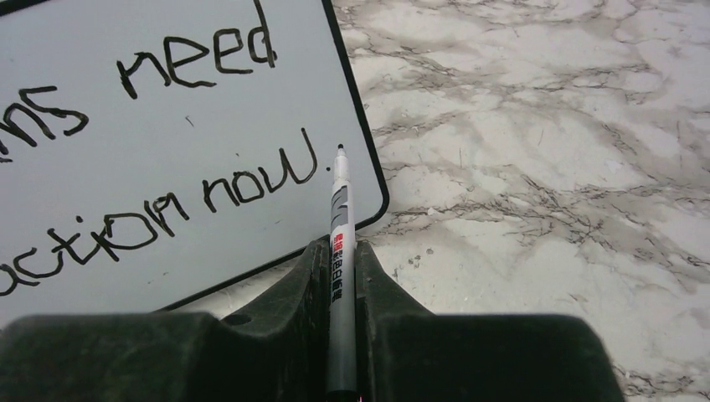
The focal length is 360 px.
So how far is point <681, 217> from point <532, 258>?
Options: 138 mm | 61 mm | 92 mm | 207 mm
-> 138 mm
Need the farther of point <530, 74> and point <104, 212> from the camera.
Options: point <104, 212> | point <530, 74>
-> point <530, 74>
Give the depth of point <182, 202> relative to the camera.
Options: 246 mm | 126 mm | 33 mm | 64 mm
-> 246 mm
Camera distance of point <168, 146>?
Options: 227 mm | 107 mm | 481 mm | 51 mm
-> 227 mm
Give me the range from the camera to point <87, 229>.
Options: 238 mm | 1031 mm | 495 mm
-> 238 mm
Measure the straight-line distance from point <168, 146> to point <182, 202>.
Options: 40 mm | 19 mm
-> 40 mm
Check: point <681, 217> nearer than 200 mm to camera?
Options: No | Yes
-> No
